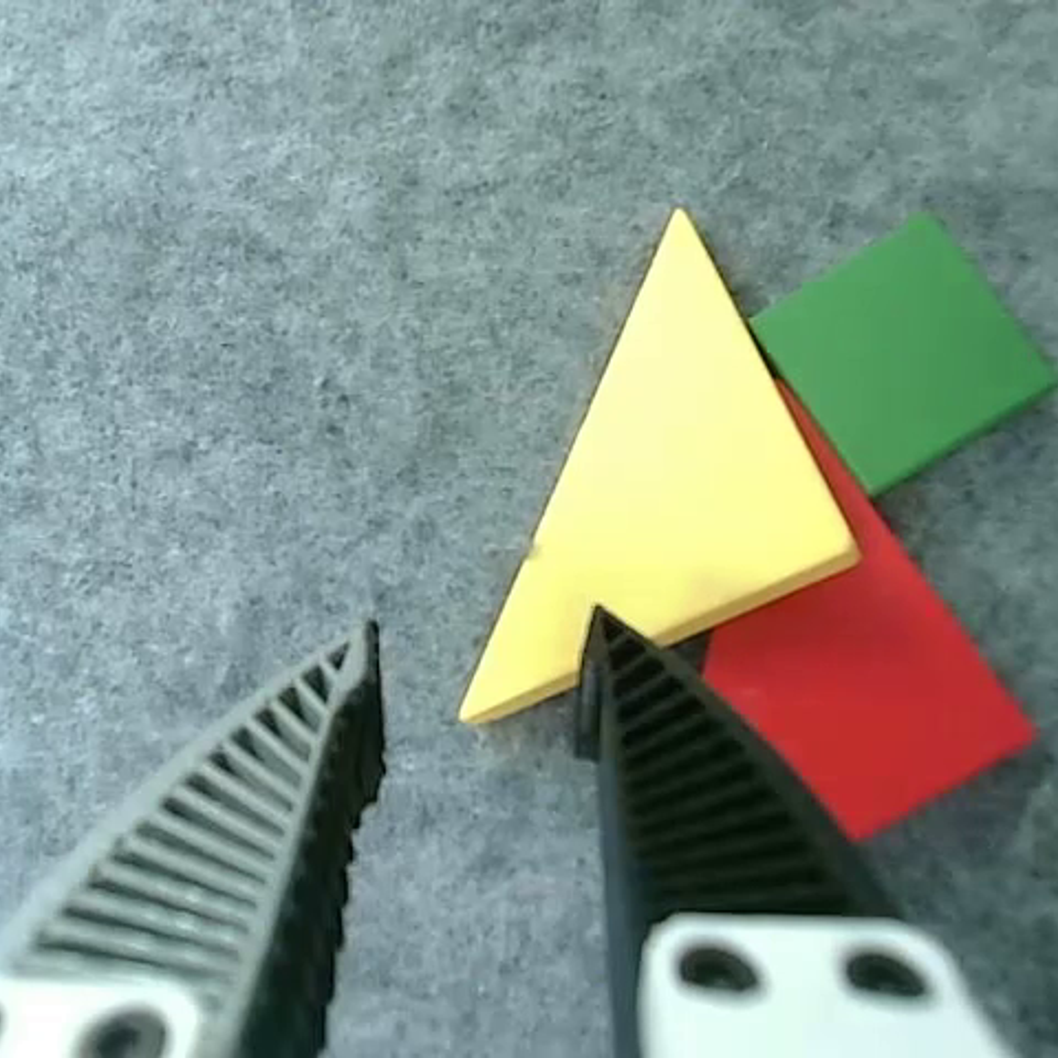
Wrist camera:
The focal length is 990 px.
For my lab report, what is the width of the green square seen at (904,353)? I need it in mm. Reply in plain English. The width across the green square seen at (904,353) works out to 34 millimeters.
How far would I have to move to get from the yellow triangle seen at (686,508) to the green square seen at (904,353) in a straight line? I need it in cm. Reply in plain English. Straight-line distance, the yellow triangle seen at (686,508) to the green square seen at (904,353): 4.4 centimeters.
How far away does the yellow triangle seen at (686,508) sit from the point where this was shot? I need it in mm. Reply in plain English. The z-distance from the camera to the yellow triangle seen at (686,508) is 156 millimeters.
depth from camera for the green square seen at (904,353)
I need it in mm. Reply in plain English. The camera sees the green square seen at (904,353) at a depth of 160 millimeters.
